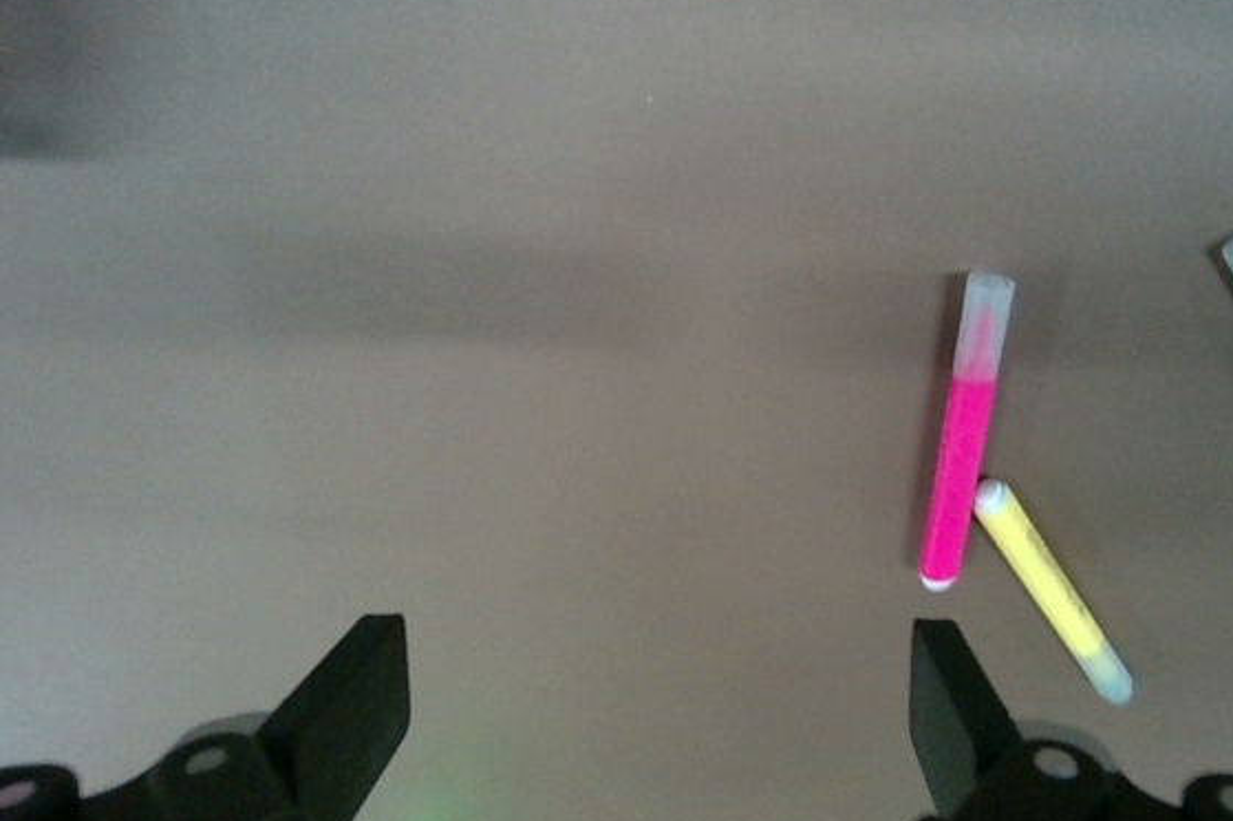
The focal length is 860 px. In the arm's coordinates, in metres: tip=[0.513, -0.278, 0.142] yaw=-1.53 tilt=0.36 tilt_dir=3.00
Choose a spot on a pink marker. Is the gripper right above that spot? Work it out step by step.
Pink marker: at (960, 440)
Spot straight below the gripper: (708, 340)
Offset right in the picture ≈ 0.089 m
Offset up in the picture ≈ -0.036 m
Picture right, in the arm's axes = (cos(yaw), sin(yaw)) = (cos(-1.53), sin(-1.53)) = (0.041, -0.999)
Picture up, in the arm's axes = (-sin(yaw), cos(yaw)) = (0.999, 0.041)
Move = offset right × picture right + offset up × picture up = 0.089 × (0.041, -0.999) + (-0.036) × (0.999, 0.041) = (-0.032, -0.090) m
New position = tip + move = (0.513, -0.278) + (-0.032, -0.090) = (0.481, -0.368) m
Length of the move = √((-0.032)² + (-0.090)²) = 0.096 m
Lined up (within 0.02 m)? 0.096 ≥ 0.02, so no
